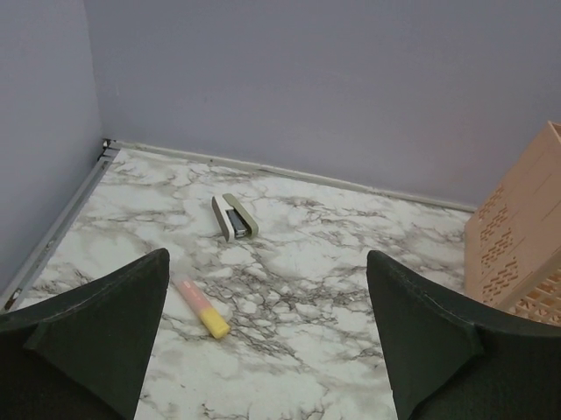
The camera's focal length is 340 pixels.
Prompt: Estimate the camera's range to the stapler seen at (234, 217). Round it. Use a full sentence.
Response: The z-distance from the camera to the stapler seen at (234, 217) is 24 inches.

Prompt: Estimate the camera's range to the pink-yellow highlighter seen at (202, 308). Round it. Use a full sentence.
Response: The z-distance from the camera to the pink-yellow highlighter seen at (202, 308) is 18 inches.

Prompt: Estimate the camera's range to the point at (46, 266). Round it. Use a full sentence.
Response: The z-distance from the camera to the point at (46, 266) is 19 inches.

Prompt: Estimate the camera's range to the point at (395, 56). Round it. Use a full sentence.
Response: The z-distance from the camera to the point at (395, 56) is 25 inches.

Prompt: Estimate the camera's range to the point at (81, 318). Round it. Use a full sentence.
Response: The z-distance from the camera to the point at (81, 318) is 3 inches.

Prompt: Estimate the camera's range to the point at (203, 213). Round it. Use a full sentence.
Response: The z-distance from the camera to the point at (203, 213) is 25 inches.

